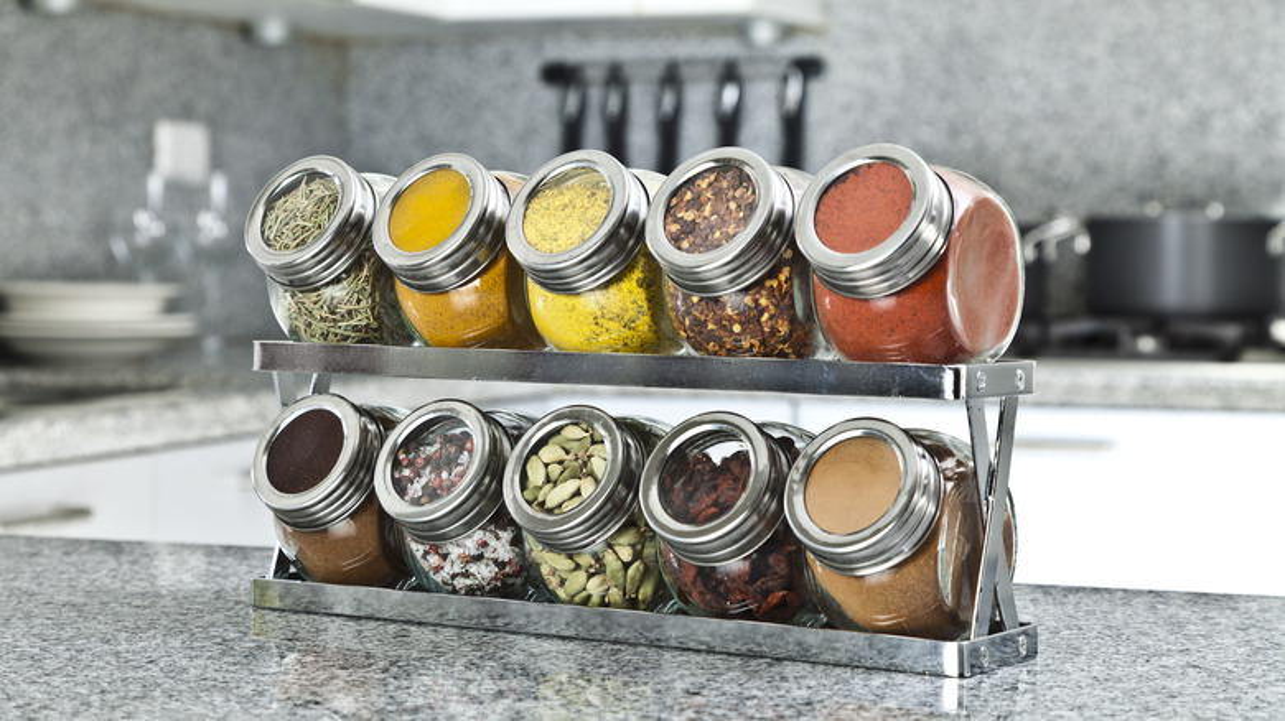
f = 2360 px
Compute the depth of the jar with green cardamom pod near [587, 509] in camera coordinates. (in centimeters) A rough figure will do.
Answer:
About 75 centimeters from the camera.
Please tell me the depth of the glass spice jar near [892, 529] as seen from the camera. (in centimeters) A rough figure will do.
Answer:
The glass spice jar near [892, 529] sits about 71 centimeters away.
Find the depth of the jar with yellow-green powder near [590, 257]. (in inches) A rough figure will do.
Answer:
Its depth is about 30 inches.
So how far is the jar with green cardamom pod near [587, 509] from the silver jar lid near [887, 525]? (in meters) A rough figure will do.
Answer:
About 0.10 meters.
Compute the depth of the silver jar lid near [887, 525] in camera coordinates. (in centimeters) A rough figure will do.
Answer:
71 centimeters from the camera.
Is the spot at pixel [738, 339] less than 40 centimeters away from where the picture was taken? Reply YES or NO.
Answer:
NO
